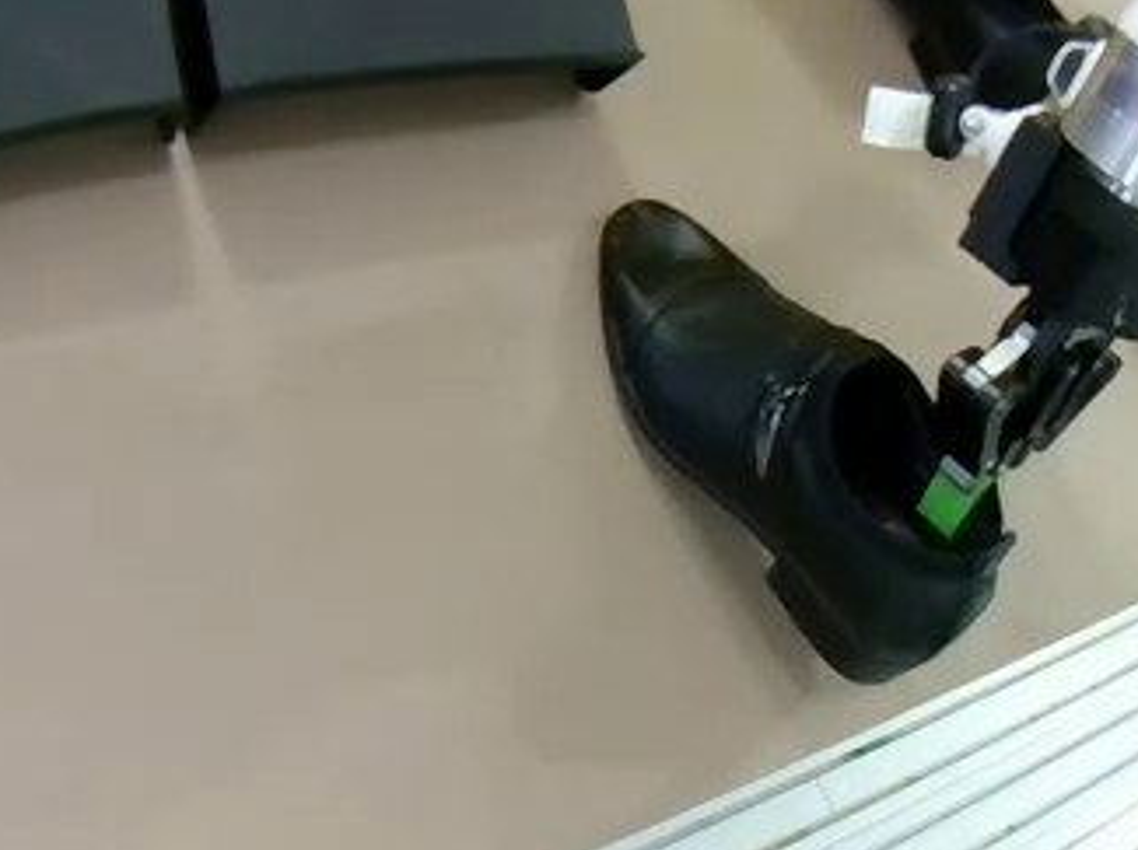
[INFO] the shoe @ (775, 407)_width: 0.103 m
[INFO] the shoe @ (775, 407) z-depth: 0.541 m
